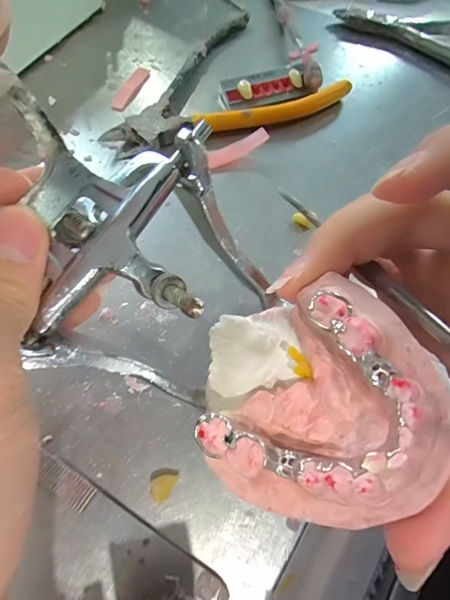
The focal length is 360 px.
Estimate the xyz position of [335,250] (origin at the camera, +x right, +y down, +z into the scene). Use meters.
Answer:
(0.031, -0.014, 0.103)

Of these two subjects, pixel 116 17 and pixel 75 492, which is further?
pixel 116 17

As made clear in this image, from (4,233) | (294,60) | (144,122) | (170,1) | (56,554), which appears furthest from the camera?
(170,1)

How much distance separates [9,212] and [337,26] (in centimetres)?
27.8

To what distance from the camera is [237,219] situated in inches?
7.54

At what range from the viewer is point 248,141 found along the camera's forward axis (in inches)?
7.97

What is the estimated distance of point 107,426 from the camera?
15.0cm

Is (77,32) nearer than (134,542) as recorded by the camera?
No

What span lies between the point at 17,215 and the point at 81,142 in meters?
0.128

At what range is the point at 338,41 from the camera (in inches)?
10.11

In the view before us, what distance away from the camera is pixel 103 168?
0.204 meters

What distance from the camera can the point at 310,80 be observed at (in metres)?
0.223

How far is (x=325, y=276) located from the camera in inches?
4.03

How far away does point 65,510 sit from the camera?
13.6 cm

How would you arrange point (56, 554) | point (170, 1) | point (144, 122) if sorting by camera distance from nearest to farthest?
point (56, 554) → point (144, 122) → point (170, 1)

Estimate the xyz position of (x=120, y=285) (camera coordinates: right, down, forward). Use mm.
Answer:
(-50, -7, 173)

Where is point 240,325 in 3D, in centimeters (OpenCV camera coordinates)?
(0.5, 0.8, 11.3)

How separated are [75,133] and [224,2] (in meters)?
0.167

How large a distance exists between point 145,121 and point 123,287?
99mm

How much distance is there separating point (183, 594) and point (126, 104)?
247 mm

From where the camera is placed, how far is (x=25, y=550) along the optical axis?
0.131m

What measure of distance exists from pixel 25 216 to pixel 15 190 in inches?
0.40

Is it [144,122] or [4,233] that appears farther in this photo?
[144,122]
